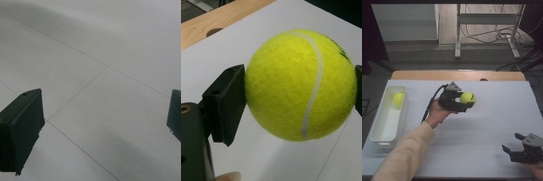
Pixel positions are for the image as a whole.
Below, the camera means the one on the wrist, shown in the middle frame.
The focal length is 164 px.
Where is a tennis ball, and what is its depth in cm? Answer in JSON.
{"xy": [300, 85], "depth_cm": 6.6}
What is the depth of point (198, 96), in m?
0.243
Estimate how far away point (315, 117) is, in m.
0.070
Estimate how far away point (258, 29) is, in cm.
35.7
